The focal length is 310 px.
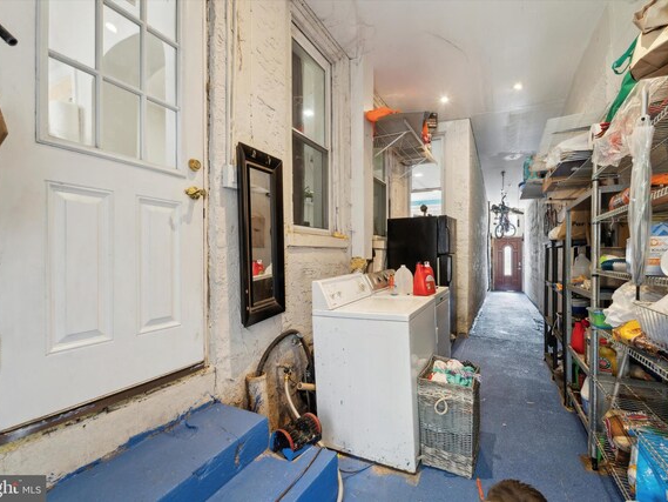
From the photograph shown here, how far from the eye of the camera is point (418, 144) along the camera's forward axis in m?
3.74

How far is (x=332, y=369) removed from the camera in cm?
185

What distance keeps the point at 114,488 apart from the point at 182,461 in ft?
0.68

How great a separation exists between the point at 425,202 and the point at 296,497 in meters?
6.43

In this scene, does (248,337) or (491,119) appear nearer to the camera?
(248,337)

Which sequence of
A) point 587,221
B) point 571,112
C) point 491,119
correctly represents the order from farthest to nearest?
point 491,119
point 571,112
point 587,221

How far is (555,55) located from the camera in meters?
2.94

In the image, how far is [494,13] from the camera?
2426 mm

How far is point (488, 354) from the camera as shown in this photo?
12.0 feet

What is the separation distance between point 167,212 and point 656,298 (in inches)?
83.6

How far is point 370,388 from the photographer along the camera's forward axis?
5.70ft

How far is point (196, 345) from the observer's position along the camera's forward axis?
152cm

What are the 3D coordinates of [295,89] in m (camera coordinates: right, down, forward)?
(-0.31, -1.29, 2.51)

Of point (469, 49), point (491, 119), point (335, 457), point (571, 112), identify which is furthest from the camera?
point (491, 119)

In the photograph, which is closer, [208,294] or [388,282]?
[208,294]

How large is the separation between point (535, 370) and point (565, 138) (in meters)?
2.24

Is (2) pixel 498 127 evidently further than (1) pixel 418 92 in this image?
Yes

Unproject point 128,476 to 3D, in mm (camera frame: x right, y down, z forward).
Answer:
(-690, 759, 1062)

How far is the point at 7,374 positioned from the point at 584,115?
3435 millimetres

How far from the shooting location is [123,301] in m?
1.23

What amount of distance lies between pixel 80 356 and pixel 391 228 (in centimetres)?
324

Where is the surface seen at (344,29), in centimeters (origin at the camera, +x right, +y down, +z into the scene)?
(9, -190, 267)

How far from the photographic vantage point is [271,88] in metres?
2.01
